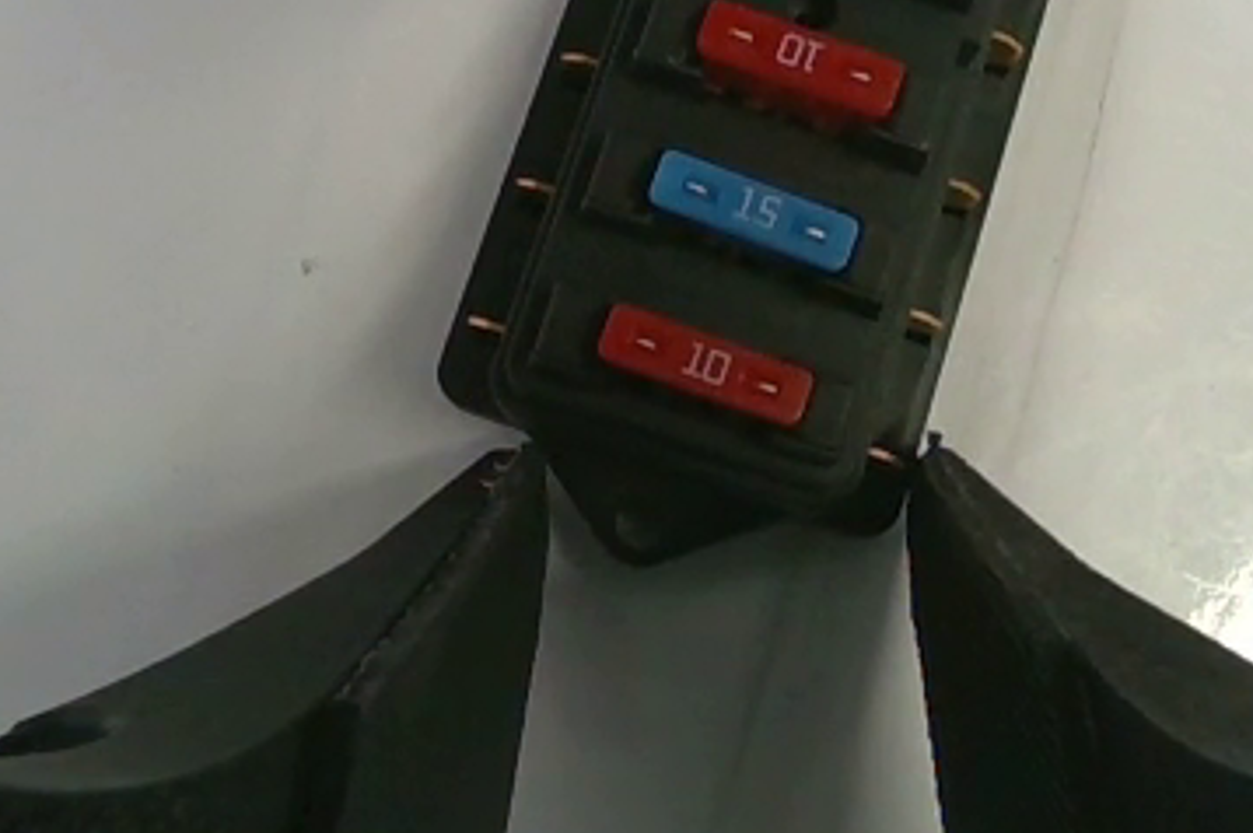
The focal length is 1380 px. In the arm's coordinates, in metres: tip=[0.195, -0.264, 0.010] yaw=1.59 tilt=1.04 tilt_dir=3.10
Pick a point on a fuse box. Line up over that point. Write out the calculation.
Fuse box: at (743, 194)
Spot straight below the gripper: (667, 468)
Gap right in the picture ≈ 0.005 m
Gap up in the picture ≈ 0.025 m
Picture right, in the arm's axes = (cos(yaw), sin(yaw)) = (cos(1.59), sin(1.59)) = (-0.019, 1.000)
Picture up, in the arm's axes = (-sin(yaw), cos(yaw)) = (-1.000, -0.019)
Move = gap right × picture right + gap up × picture up = 0.005 × (-0.019, 1.000) + 0.025 × (-1.000, -0.019) = (-0.025, 0.005) m
New position = tip + move = (0.195, -0.264) + (-0.025, 0.005) = (0.170, -0.259) m
Length of the move = √((-0.025)² + 0.005²) = 0.025 m
Lined up before the move (within 0.02 m)? 0.025 ≥ 0.02, so no
